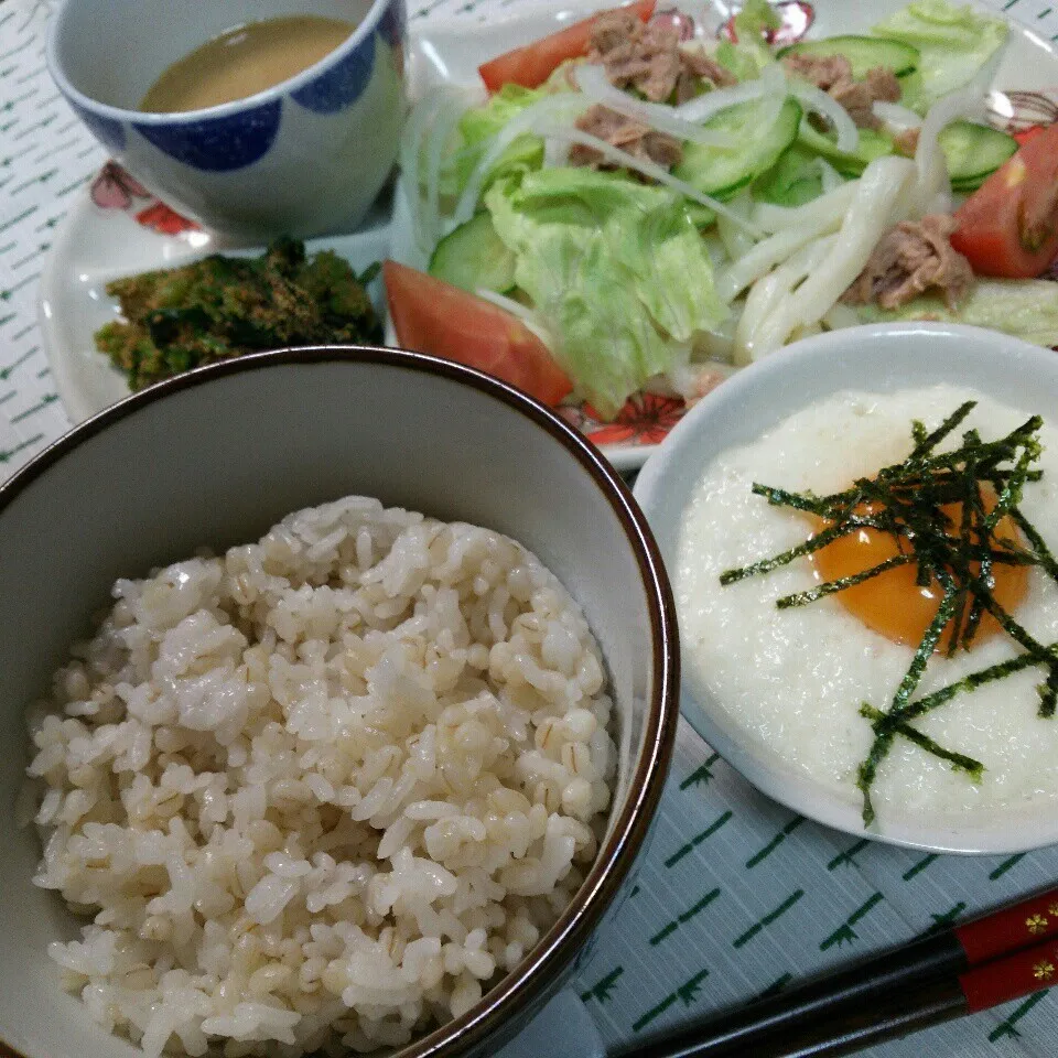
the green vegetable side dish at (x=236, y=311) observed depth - 30.6 cm.
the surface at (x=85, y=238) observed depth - 32.9 cm.
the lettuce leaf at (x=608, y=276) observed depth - 33.3 cm.
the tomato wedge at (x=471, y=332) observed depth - 31.8 cm.
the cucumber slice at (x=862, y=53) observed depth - 35.1 cm.
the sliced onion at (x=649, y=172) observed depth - 33.5 cm.
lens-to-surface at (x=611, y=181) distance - 33.6 cm.
